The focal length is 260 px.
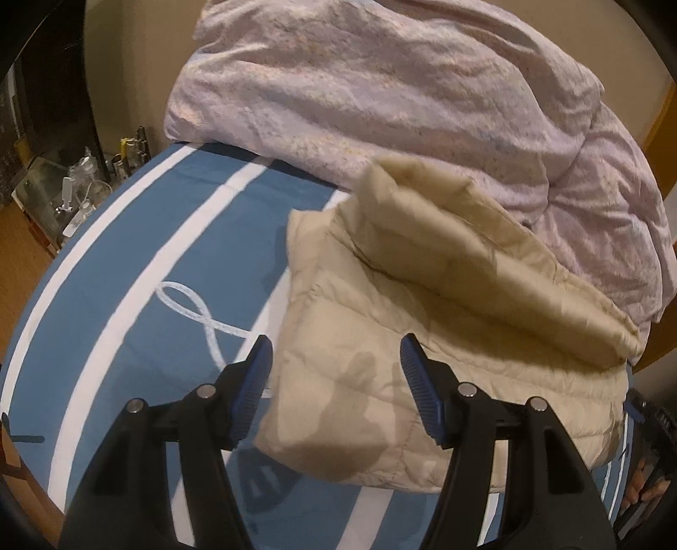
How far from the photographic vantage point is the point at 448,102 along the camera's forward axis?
236mm

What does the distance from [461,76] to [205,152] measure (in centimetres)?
36.4

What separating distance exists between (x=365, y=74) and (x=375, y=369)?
0.315m

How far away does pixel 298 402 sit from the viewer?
0.413ft

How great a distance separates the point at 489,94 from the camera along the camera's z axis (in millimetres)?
211

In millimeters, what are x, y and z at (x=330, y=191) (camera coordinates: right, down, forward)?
(-9, -110, 326)

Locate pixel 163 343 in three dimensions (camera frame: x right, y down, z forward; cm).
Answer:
(-14.7, 5.7, 17.9)

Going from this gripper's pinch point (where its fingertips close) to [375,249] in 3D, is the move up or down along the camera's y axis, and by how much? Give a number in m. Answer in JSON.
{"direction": "up", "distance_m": 0.052}

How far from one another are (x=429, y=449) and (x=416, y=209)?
0.462 feet

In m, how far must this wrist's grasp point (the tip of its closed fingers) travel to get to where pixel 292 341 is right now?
0.029

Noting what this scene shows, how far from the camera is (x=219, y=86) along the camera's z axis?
0.258 m

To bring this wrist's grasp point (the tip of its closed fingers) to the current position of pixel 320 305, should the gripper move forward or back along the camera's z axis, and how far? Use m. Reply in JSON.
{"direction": "forward", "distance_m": 0.025}

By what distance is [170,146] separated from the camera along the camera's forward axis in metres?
0.321

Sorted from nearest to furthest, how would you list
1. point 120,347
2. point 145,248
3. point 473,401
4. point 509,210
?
point 473,401
point 120,347
point 145,248
point 509,210

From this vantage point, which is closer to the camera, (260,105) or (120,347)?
(120,347)

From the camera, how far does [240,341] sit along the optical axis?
0.655ft

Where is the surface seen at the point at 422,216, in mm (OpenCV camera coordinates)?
(45, -31, 130)

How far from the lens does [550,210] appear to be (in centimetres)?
30.2

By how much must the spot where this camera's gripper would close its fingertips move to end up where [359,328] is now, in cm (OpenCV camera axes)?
(1.4, -0.4, 2.3)

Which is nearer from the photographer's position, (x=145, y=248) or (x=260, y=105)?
(x=145, y=248)

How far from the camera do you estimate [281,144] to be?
29.9cm

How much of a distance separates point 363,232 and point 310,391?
104 millimetres

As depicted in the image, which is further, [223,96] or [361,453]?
[223,96]

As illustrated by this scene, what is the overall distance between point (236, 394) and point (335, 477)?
0.094 m

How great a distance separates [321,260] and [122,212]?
275mm

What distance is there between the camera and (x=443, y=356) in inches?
6.40

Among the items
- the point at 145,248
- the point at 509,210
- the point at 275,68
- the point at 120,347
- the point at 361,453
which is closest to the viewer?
the point at 361,453
